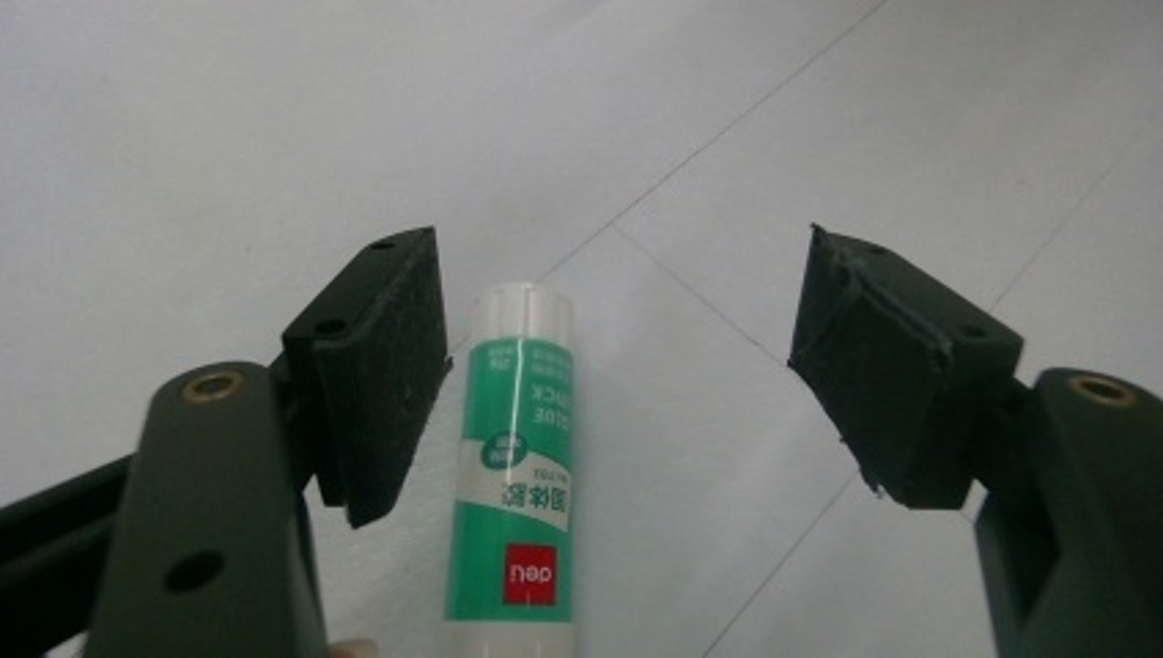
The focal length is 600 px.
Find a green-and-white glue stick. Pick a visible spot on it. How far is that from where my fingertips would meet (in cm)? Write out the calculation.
Where the fingertips would meet: at (608, 303), depth: about 10.8 cm
Green-and-white glue stick: at (511, 579), depth: about 10.9 cm
Forward = object depth - fingertip depth = 10.9 - 10.8 = 0.1 cm
Right of the fingertips: about -1.8 cm
Down from the fingertips: about 5.1 cm
Distance = sqrt(forward^2 + right^2 + down^2) = sqrt(0.1^2 + (-1.8)^2 + 5.1^2) = 5.4 cm
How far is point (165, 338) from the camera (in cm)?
16.1
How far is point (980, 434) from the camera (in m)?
0.077
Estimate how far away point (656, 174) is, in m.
0.183
